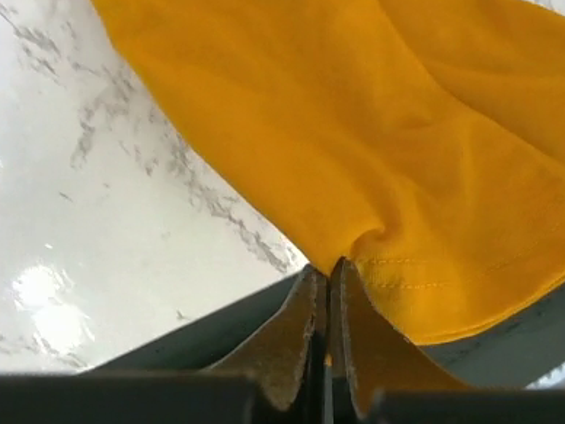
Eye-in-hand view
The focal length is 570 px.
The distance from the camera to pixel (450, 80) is 8.8in.
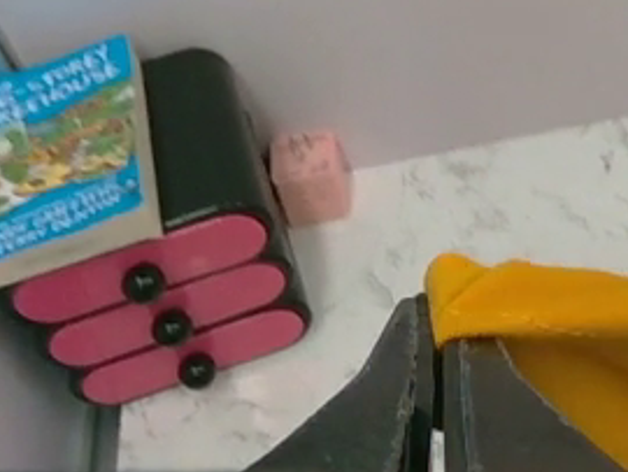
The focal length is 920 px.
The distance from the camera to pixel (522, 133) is 34.6in.
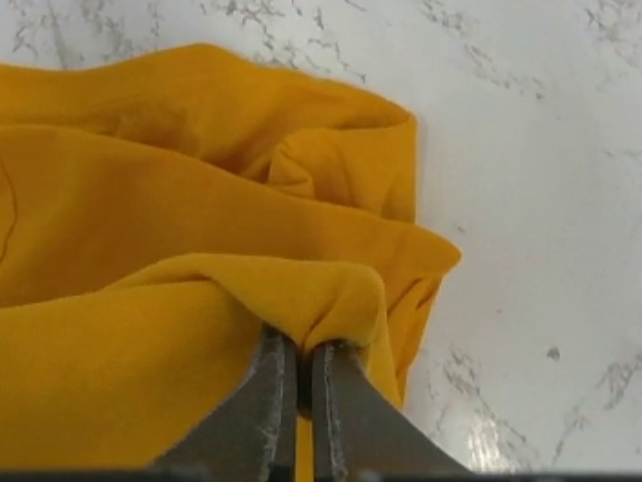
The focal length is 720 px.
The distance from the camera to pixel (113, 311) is 5.8in.
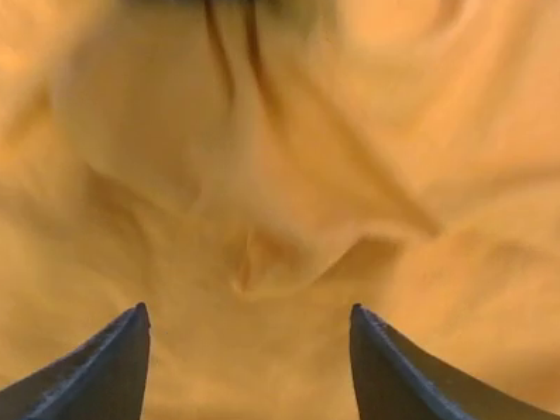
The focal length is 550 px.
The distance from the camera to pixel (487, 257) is 7.4in.
